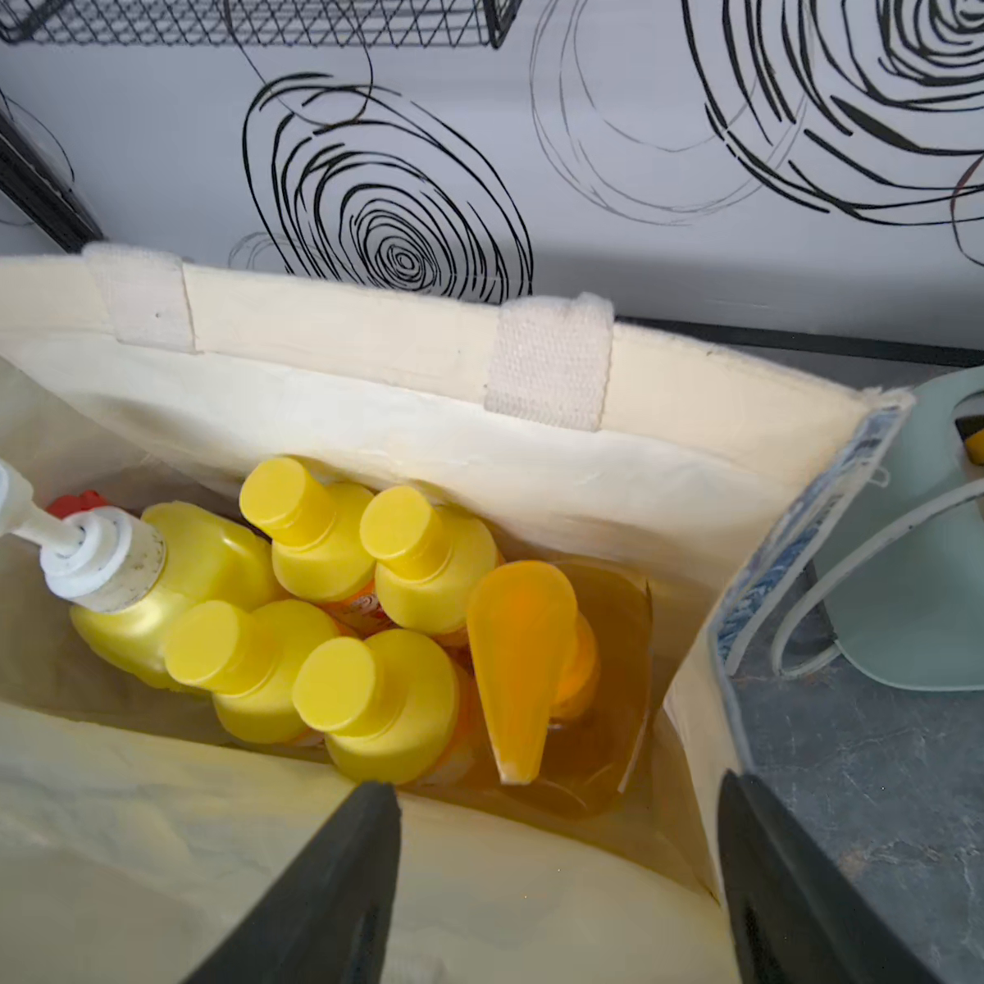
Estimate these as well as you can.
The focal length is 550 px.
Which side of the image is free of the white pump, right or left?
right

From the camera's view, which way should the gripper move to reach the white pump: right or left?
left

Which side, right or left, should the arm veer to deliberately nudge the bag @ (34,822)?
left

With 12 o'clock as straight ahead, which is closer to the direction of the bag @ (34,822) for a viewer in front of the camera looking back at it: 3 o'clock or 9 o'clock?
3 o'clock

